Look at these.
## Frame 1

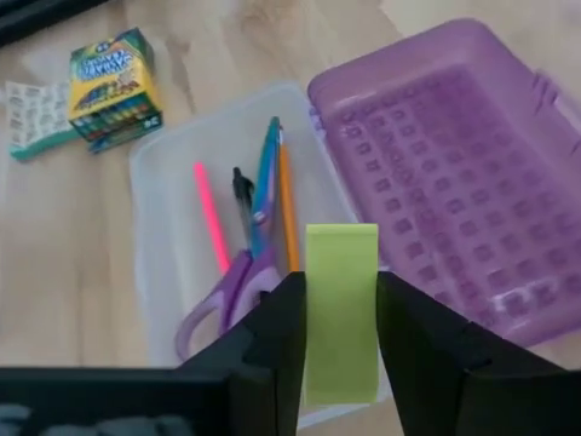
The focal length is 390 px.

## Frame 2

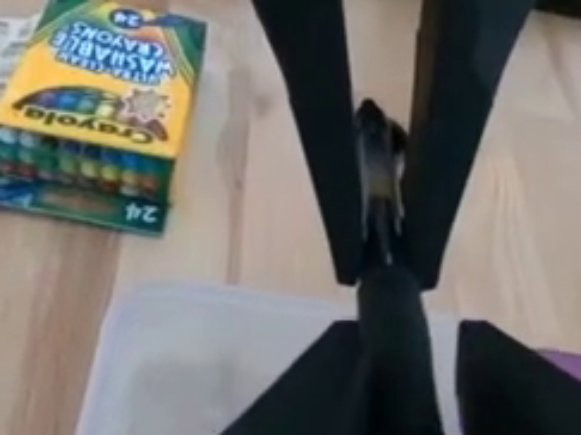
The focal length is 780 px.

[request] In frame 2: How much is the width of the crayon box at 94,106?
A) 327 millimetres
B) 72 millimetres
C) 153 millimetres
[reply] B
